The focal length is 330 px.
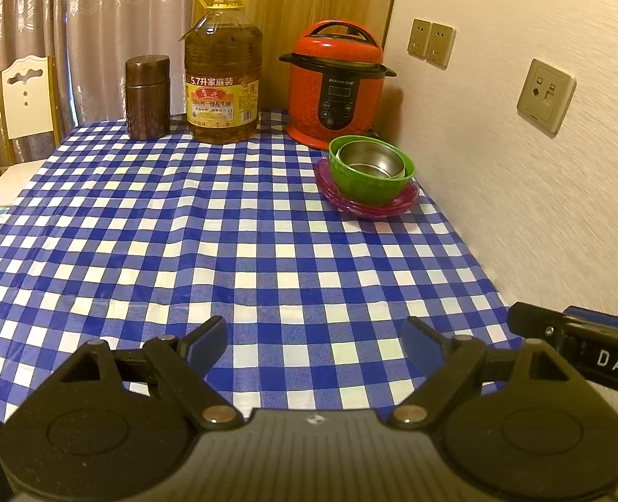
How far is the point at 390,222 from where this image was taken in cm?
54.4

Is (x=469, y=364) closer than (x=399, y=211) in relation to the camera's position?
Yes

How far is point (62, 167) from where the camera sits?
1.805 ft

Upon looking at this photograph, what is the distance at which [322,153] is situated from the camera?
704 mm

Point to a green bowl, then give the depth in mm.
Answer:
(369,188), 481 mm

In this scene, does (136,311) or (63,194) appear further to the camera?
(63,194)

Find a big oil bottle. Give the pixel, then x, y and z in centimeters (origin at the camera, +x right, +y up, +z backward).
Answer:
[223, 71], at (-17.4, 36.1, -56.8)

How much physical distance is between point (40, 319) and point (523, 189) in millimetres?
685

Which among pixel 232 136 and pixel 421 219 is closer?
pixel 421 219

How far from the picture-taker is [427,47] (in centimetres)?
55.9

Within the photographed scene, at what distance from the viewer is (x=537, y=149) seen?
0.353 meters

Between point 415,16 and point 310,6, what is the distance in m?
0.263

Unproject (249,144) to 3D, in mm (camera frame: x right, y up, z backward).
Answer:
(-134, 237, -693)

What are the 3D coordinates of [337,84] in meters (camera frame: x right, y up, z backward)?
(0.057, 0.334, -0.591)

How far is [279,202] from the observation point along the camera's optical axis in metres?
0.548

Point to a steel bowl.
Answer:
(369,164)

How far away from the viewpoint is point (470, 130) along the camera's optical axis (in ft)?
1.608

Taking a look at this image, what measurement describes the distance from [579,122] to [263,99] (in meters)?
0.753

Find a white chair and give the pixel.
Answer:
(27, 97)

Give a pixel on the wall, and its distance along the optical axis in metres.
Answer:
(541, 184), 0.354 metres

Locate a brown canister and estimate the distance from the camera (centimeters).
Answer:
[147,97], 61.2 centimeters

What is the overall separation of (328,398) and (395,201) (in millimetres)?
343

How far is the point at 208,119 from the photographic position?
0.635 meters
